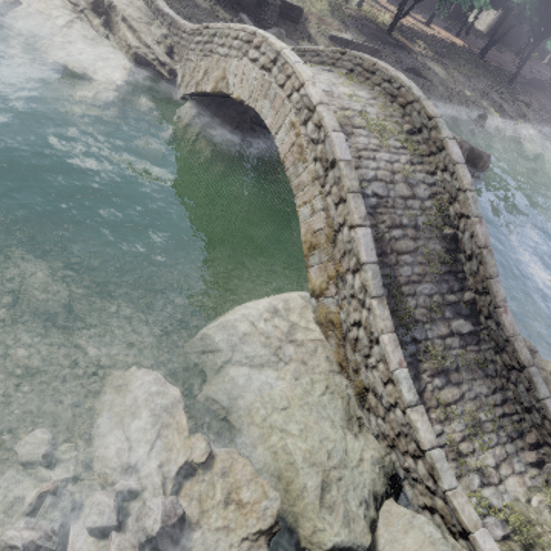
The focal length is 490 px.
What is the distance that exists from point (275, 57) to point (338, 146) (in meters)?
3.38

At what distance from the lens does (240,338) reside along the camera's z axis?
33.7 ft

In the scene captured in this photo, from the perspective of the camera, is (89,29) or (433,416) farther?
(89,29)

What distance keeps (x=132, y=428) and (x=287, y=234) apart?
355 inches

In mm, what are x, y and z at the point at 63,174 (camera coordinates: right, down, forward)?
(-5902, -2787, 13417)

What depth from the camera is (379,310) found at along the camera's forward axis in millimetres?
9499

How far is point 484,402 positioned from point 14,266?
1061cm

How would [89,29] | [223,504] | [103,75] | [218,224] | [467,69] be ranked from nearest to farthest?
[223,504] → [218,224] → [103,75] → [89,29] → [467,69]

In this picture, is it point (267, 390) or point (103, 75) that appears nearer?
point (267, 390)

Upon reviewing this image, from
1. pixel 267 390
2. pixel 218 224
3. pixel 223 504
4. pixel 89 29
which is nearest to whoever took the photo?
pixel 223 504

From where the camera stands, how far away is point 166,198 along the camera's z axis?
1451 cm

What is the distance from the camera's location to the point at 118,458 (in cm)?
745

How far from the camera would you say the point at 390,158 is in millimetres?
12257

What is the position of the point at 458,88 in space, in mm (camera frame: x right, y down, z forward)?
(11980, -12332, 33837)

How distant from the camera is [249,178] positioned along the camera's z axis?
1712 centimetres

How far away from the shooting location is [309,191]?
36.3ft

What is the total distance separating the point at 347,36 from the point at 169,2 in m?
11.7

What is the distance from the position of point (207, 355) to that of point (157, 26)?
43.3ft

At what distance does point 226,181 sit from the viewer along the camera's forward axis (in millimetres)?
16414

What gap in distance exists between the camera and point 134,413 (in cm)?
815

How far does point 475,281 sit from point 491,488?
4704 mm

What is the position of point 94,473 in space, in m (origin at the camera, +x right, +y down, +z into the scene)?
(-2.85, 3.11, 7.41)

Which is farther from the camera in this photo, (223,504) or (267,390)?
(267,390)
